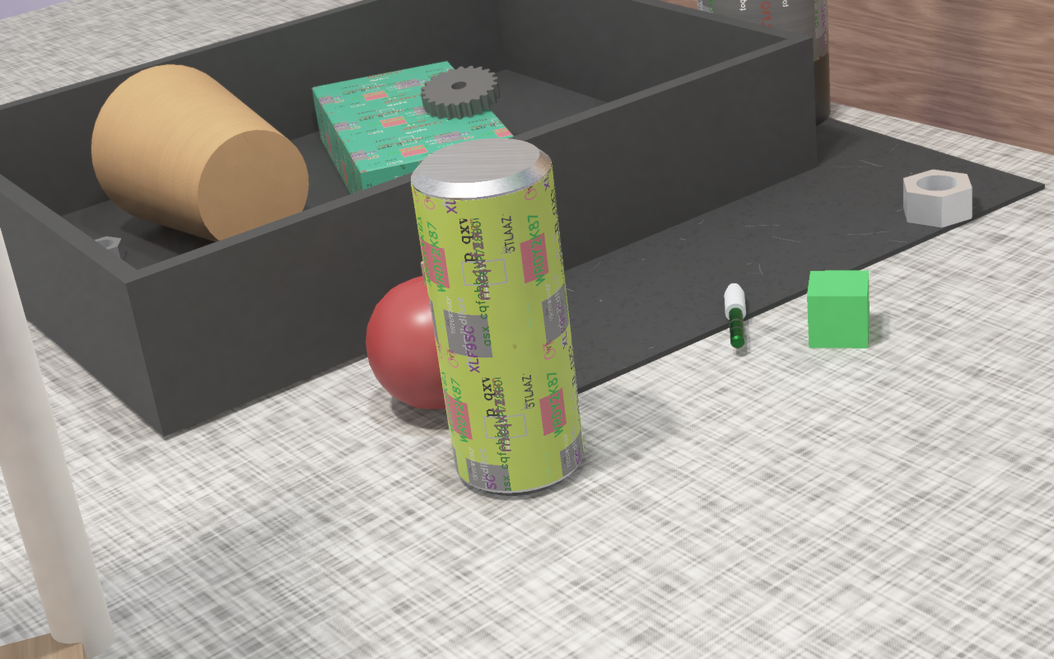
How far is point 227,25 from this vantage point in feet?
4.343

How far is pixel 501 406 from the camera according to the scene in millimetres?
619

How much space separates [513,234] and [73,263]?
247 millimetres

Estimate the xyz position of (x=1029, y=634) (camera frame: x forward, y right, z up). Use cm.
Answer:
(53.2, 16.5, -10.0)

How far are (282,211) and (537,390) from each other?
279 millimetres

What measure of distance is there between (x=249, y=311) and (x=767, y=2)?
37.3 cm

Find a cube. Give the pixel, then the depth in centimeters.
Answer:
[838, 309], 71.1 centimeters

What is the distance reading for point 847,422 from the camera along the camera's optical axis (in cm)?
66.3

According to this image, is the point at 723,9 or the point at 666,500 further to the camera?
the point at 723,9

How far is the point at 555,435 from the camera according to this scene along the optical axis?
0.631m

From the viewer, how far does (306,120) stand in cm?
103.8

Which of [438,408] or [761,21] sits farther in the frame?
[761,21]

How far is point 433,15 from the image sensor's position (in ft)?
3.508

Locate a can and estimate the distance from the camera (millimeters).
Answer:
[500,313], 601 millimeters

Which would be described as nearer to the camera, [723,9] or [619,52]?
[723,9]

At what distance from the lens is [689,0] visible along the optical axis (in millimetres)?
1444

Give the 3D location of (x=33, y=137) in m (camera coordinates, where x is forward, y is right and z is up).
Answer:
(0.936, -0.286, 0.111)

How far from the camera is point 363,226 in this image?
29.10 inches

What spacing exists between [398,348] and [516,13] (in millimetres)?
464
